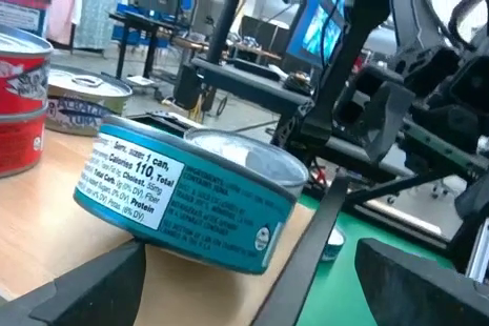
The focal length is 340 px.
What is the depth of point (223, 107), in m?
4.486
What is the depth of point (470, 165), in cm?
28.6
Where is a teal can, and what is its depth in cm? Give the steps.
Position in the image: (199, 195)
Opposite edges: (162, 247), (204, 150)
Span in pixels = √((204 − 162)² + (247 − 150)²) = 106 px
Physical span ≈ 3.4 cm
Depth = focal length × physical span / span in pixels = 340 × 3.4 / 106 = 10.9 cm
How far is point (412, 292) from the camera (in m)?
0.079
